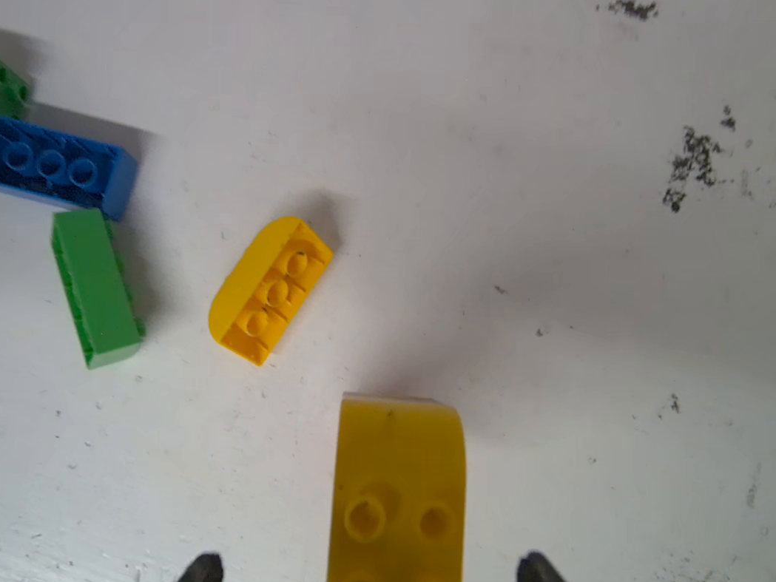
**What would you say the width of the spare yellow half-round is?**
It's about 1.5 inches across.

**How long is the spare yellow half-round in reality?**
Around 2.5 inches long.

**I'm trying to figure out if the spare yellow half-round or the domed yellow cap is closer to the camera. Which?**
The domed yellow cap.

